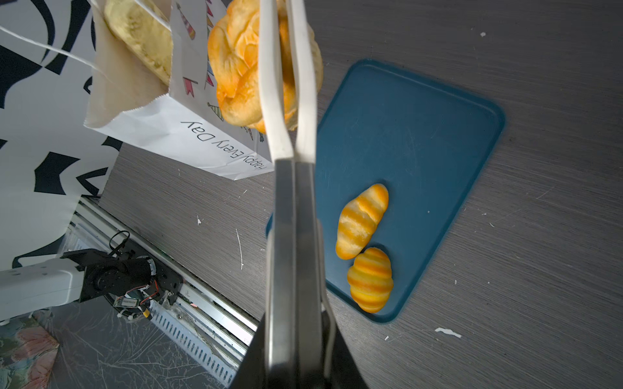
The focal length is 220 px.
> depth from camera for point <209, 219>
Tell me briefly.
Point <209, 219> sits 48.3 centimeters from the camera.
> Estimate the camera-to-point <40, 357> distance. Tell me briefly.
In camera coordinates, point <40, 357> has a depth of 52.7 centimeters.
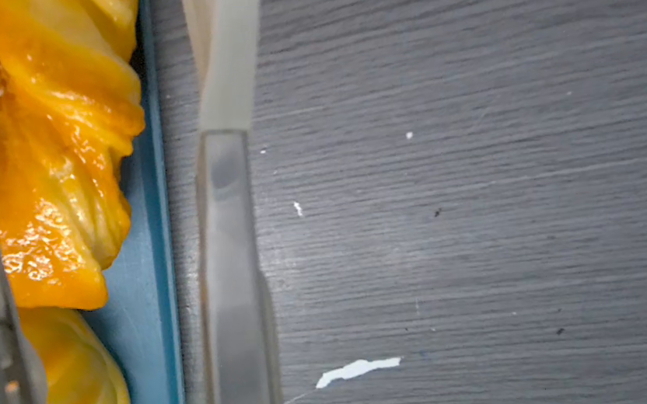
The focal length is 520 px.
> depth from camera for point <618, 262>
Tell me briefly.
Point <618, 262> sits 21.9 centimeters from the camera.
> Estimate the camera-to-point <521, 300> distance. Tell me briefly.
In camera coordinates, point <521, 300> has a depth of 22.1 centimeters.
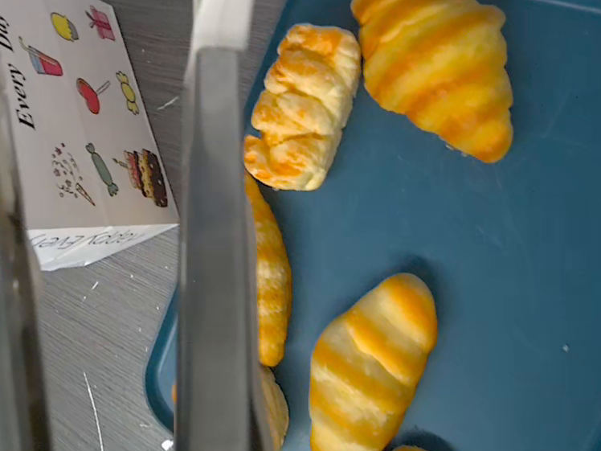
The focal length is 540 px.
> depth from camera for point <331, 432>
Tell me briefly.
Point <331, 432> sits 39.0 centimeters from the camera.
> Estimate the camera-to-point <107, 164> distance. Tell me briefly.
In camera coordinates, point <107, 164> has a depth of 38.3 centimeters.
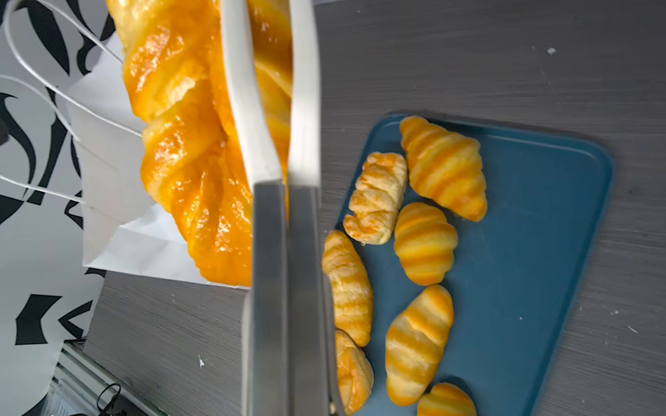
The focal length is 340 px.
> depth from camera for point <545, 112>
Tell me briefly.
Point <545, 112> sits 43.0 centimeters from the camera.
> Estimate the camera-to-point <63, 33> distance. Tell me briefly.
In camera coordinates, point <63, 33> has a depth of 61.2 centimeters.
